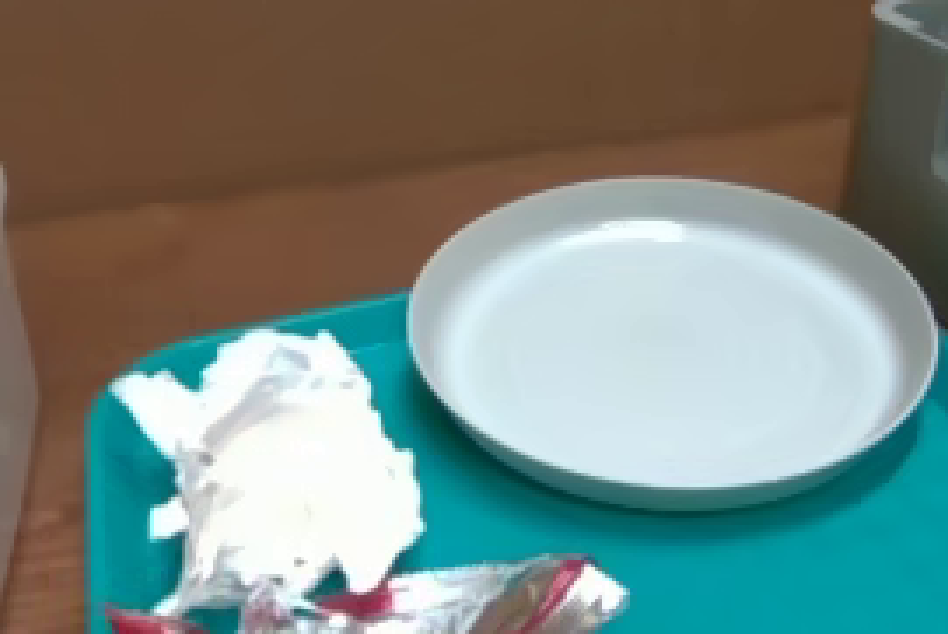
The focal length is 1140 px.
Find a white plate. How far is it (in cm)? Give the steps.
Pixel: (669, 334)
Opposite edges: (414, 345), (935, 345)
Size in the image = 935 - 414 = 521 px
Real size ≈ 18.7 cm
Distance from the camera = focal length · real size / size in the image = 1140 · 18.7 / 521 = 40.9 cm
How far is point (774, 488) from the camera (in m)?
0.356
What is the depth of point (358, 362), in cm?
45.4
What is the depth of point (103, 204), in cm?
61.7
